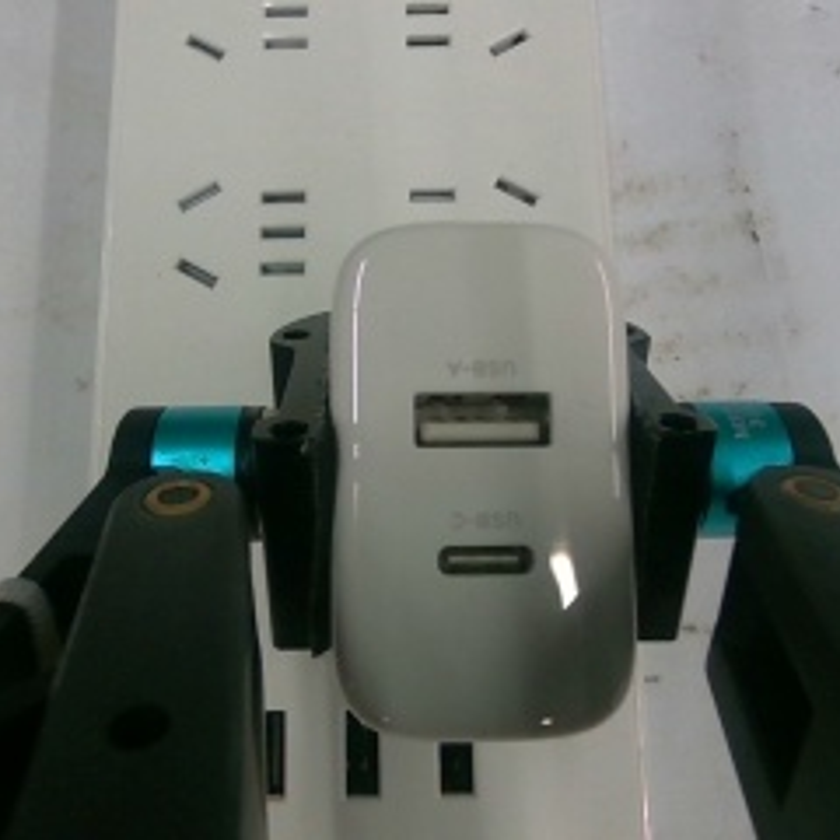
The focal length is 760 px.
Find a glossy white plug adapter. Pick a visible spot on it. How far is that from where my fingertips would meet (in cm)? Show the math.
Where the fingertips would meet: at (451, 462), depth ≈ 11.2 cm
Glossy white plug adapter: at (481, 568), depth ≈ 8.5 cm
Ahead = object depth - fingertip depth = 8.5 - 11.2 = -2.7 cm
Right of the fingertips ≈ 0.1 cm
Down from the fingertips ≈ 1.0 cm
Straight-line distance = sqrt(ahead^2 + right^2 + down^2) = sqrt((-2.7)^2 + 0.1^2 + 1.0^2) = 2.9 cm
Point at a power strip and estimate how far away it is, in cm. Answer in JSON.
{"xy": [327, 120], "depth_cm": 13.1}
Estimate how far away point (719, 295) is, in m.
0.157
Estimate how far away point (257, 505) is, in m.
0.089
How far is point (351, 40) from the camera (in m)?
0.134
